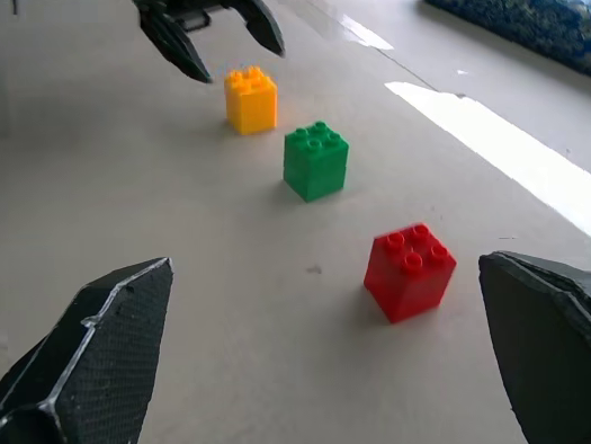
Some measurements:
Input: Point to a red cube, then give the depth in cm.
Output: (x=411, y=273), 21 cm
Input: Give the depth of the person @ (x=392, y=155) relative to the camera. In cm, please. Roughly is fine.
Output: Not found.
